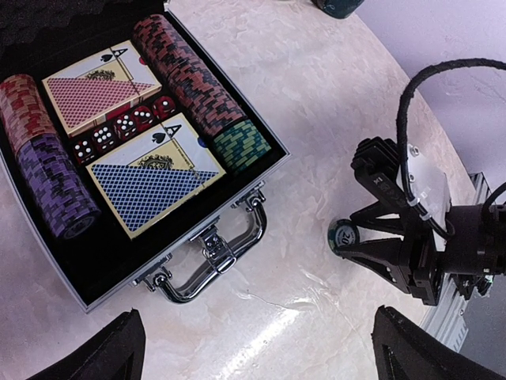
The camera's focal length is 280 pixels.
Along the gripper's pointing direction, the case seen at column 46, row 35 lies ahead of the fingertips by 0.149 m.
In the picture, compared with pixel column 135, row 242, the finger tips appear lower.
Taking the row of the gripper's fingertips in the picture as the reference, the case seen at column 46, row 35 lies above it.
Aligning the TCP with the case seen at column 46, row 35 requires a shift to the left.
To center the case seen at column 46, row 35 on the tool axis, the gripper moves 0.180 m to the left and 0.134 m up.
